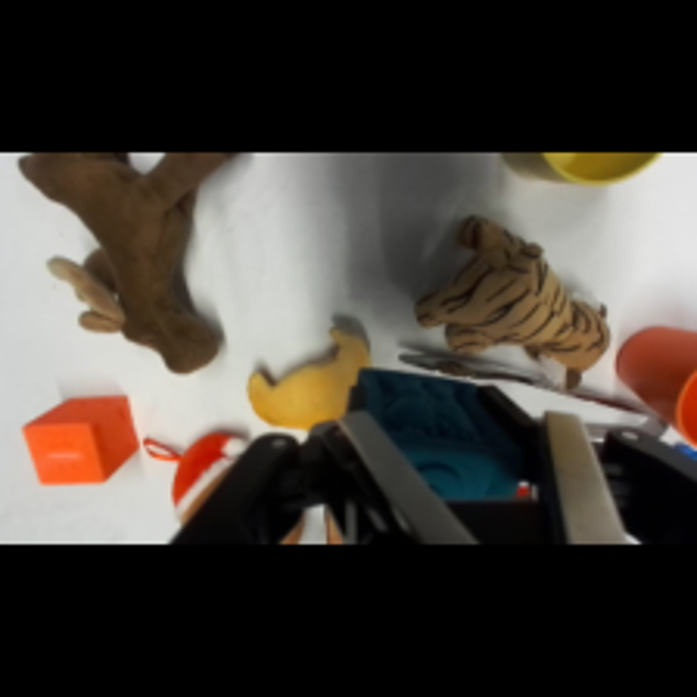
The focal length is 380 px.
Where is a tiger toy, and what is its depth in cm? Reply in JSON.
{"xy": [518, 306], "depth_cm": 24.0}
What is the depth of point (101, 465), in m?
0.307
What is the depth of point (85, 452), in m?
0.303
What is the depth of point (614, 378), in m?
0.324
